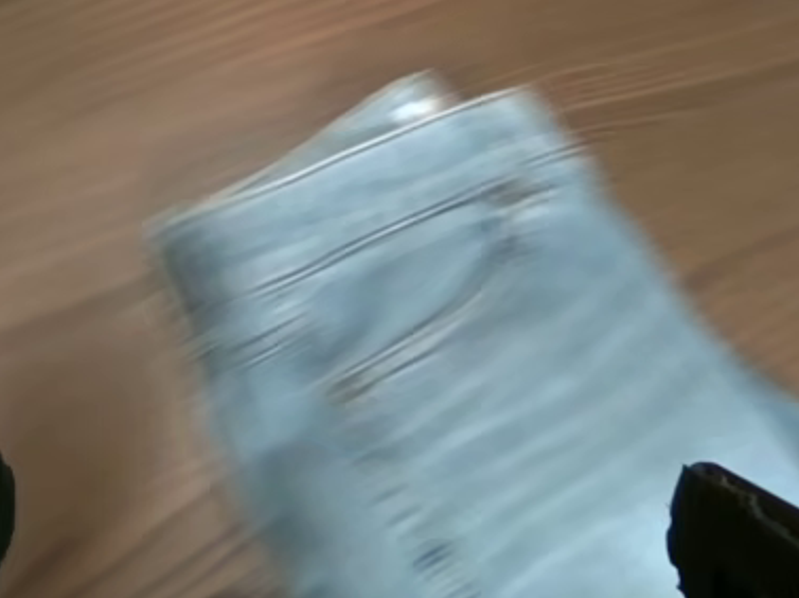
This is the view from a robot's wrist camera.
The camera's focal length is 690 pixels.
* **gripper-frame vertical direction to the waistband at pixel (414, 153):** down
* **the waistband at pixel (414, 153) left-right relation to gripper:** right
